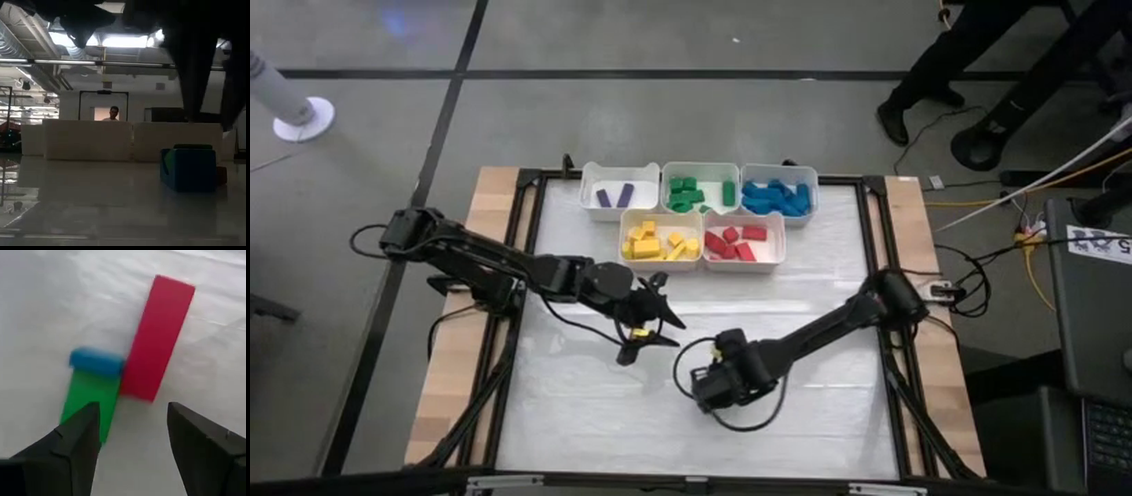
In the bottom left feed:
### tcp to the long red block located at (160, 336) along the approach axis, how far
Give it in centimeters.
Around 3.9 centimeters forward.

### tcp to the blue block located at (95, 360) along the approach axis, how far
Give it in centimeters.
Around 3.0 centimeters forward.

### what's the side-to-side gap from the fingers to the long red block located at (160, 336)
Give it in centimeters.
Approximately 1.6 centimeters to the right.

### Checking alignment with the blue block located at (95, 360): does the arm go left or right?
Pretty sure it's left.

